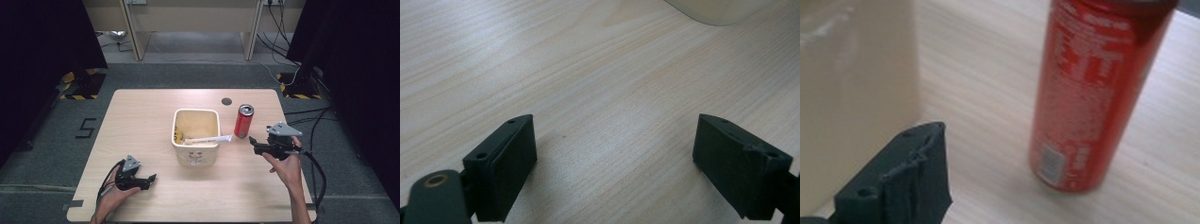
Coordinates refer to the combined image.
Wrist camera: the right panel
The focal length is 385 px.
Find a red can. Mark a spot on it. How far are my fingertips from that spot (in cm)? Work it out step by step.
Where the fingertips would meet: at (1073, 138), depth: about 11.2 cm
Red can: at (1102, 64), depth: about 17.1 cm
Ahead = object depth - fingertip depth = 17.1 - 11.2 = 5.9 cm
Right of the fingertips: about 1.8 cm
Down from the fingertips: about -3.0 cm
Distance = sqrt(ahead^2 + right^2 + down^2) = sqrt(5.9^2 + 1.8^2 + (-3.0)^2) = 6.9 cm
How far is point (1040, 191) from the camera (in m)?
0.25
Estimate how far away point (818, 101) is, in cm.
18.6
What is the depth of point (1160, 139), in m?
0.30
